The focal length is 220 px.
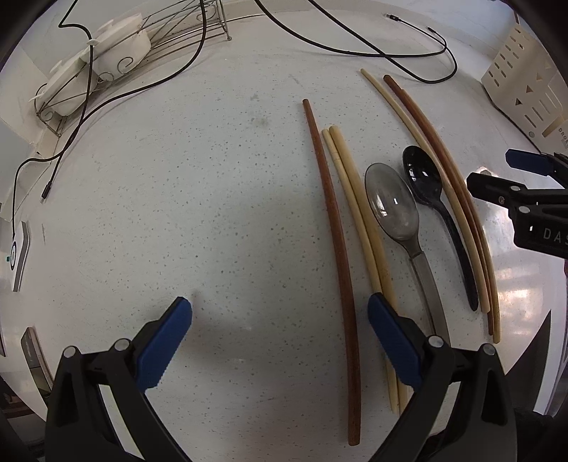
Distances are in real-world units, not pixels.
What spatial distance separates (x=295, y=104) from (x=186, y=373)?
0.208m

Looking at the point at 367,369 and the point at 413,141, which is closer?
the point at 367,369

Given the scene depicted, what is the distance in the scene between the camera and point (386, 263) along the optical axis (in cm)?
11.8

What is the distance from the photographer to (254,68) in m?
0.166

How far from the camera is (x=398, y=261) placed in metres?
0.120

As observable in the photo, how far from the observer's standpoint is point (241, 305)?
11.9 cm

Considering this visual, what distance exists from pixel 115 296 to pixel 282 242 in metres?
0.129

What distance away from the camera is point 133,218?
0.442ft

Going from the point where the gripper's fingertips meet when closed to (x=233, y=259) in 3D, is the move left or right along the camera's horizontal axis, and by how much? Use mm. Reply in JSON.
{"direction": "left", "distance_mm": 27}

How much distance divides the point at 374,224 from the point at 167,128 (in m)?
0.179

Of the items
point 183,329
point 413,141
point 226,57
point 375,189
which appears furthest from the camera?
point 226,57

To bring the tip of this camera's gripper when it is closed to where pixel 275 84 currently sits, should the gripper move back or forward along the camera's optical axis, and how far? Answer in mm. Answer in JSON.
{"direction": "forward", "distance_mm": 27}

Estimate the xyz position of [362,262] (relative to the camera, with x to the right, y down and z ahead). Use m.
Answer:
(0.048, 0.014, 0.121)

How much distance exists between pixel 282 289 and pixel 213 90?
18.0 cm

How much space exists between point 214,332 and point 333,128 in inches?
6.12

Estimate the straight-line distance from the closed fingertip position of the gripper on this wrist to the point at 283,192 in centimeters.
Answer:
6.3

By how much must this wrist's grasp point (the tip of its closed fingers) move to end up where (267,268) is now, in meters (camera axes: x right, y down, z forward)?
(-0.007, -0.018, -0.008)

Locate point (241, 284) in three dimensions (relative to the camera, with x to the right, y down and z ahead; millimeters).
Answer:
(-22, 26, 121)

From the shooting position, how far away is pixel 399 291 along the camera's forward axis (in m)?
0.115

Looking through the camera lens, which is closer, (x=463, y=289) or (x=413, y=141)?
(x=463, y=289)

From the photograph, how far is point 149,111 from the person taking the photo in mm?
161

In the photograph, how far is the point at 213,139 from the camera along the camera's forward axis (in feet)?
0.478

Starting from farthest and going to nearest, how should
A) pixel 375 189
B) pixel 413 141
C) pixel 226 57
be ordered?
pixel 226 57 > pixel 413 141 > pixel 375 189

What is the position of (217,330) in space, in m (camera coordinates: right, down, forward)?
(-0.037, 0.053, 0.116)

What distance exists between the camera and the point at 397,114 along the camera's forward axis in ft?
0.478

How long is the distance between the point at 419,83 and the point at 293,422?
0.324 m

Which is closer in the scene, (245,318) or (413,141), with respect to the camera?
(245,318)
